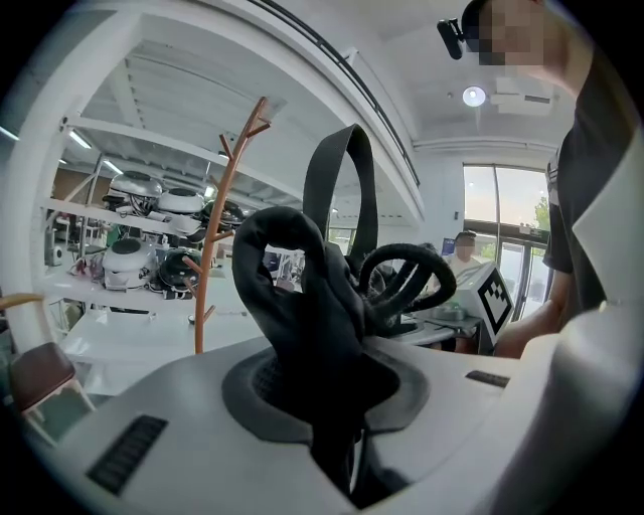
Pixel (x=202, y=269) is how far from the camera (millimeters)? Roughly is fine. Digits only. 446
Distance between the padded black shoulder strap @ (x=302, y=322) and pixel (x=200, y=317) please
In millimeters, please. Roughly is fine. Digits only. 626
What is the depth value of the padded black shoulder strap @ (x=302, y=322) (millimeters)? Roughly is fine. Digits only. 83
Let me know the depth of pixel (x=244, y=276). In millimeters, please. Roughly is fine. Digits only. 81
